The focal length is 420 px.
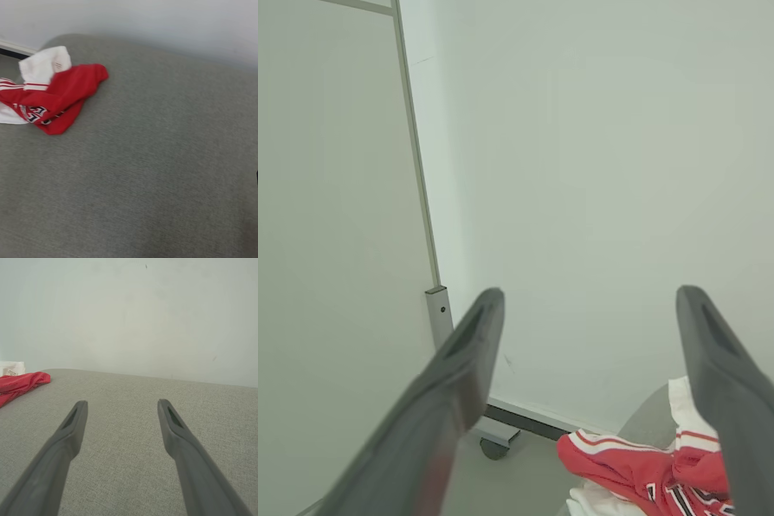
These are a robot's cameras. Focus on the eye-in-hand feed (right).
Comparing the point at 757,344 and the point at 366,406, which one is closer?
the point at 757,344

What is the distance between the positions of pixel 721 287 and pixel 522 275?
414mm

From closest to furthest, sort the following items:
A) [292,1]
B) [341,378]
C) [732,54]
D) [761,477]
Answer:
[761,477]
[732,54]
[292,1]
[341,378]

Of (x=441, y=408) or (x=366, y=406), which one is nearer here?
(x=441, y=408)

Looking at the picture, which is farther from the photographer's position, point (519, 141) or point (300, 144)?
point (519, 141)

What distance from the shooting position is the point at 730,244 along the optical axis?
2.033ft

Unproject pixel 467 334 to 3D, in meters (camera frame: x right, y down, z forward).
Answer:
(-0.010, 0.017, 0.094)

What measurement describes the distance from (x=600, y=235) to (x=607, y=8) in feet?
1.210

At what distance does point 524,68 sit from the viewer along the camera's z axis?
808 millimetres

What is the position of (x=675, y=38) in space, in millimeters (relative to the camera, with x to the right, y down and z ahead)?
(239, -334, 626)

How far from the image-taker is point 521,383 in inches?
38.18

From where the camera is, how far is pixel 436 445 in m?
0.070

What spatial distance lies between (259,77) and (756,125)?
2.402 feet

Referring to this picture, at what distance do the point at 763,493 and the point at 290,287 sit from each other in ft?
2.596

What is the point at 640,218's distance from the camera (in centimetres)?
71.3

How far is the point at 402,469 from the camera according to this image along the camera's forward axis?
0.064 m

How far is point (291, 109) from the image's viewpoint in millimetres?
728

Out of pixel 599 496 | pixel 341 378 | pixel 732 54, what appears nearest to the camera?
pixel 599 496

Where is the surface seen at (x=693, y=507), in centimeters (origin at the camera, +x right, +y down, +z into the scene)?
(12.5, 17.9, 27.3)

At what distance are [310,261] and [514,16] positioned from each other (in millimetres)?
561

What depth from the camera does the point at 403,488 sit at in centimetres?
6.2

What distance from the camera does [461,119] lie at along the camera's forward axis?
0.930m

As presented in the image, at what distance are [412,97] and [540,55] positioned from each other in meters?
0.270
